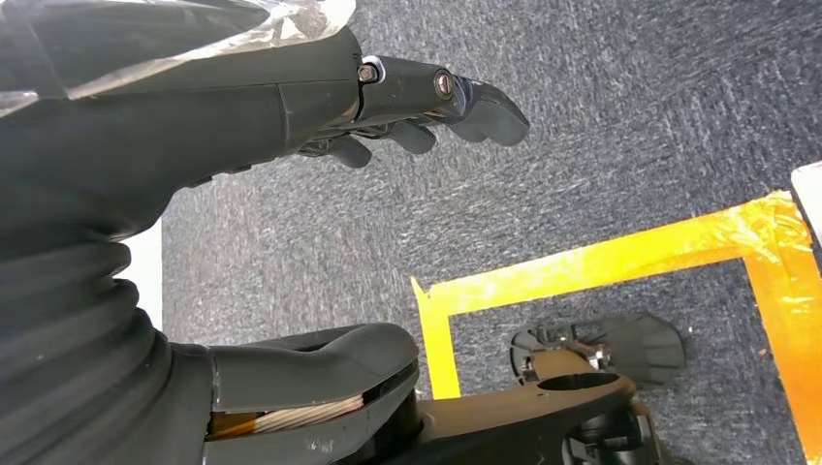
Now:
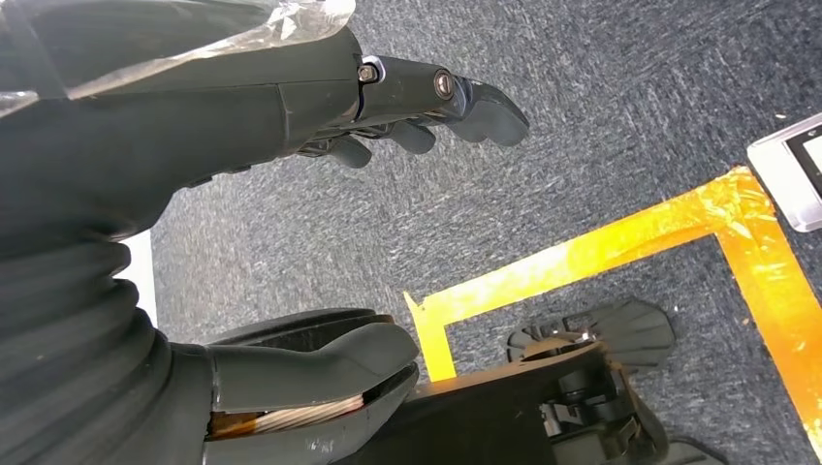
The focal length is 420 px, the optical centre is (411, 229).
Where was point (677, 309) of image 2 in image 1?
[691, 330]
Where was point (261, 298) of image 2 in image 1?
[266, 265]
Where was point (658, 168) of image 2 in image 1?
[692, 182]
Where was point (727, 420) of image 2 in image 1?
[728, 448]
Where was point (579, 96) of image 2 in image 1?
[617, 96]
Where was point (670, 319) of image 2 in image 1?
[683, 339]
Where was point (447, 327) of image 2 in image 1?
[451, 318]
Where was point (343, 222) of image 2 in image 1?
[356, 198]
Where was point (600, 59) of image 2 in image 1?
[645, 59]
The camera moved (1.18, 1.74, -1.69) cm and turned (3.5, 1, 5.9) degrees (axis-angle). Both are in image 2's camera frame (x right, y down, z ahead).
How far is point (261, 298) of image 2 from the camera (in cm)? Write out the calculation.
In image 1: (266, 265)
Lens distortion: small
With the camera's turn undone = (266, 265) rotated by (-3.5, -1, -5.9) degrees = (262, 307)
Parallax in y = 307 - 298 = 9 px, too small to triangulate
Depth: about 100.6 cm
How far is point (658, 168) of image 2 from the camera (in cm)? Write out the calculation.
In image 1: (692, 182)
Lens distortion: small
With the camera's turn undone = (692, 182) rotated by (-3.5, -1, -5.9) degrees = (675, 180)
Parallax in x = 675 - 658 = 17 px
Pixels from centre = 675 - 411 = 264 px
Depth = (focal length * move right - pixels from centre * move ahead) / parallax = (420 * 1.18 - 264 * (-1.69)) / 17 = (495.6 - (-446.16)) / 17 = 941.76 / 17 = 55.4 cm
